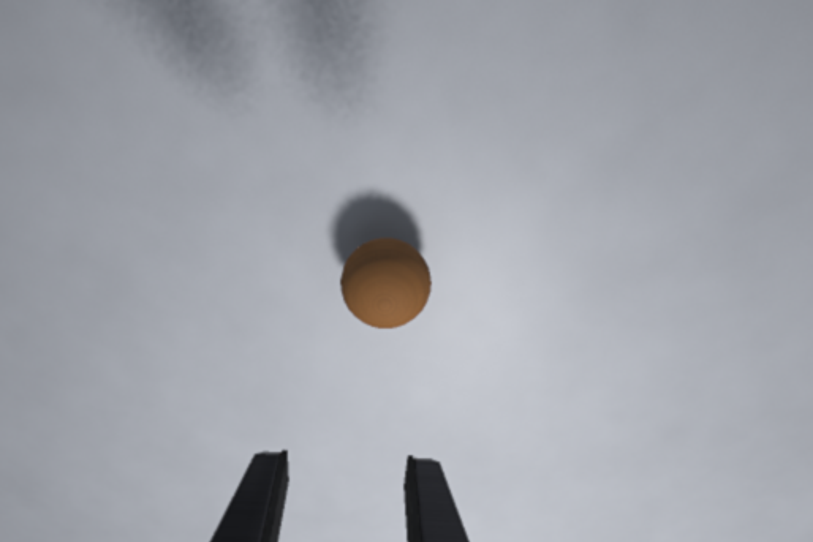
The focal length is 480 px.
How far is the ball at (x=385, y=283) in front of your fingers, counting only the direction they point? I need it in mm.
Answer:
87 mm
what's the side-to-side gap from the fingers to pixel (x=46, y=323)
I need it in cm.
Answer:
16.7 cm to the left
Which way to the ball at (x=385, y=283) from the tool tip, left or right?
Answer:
right
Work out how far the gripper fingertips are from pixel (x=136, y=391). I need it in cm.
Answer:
20.1 cm
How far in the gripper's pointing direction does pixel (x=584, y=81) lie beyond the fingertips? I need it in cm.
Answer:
12.4 cm
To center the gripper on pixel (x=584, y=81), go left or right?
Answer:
right
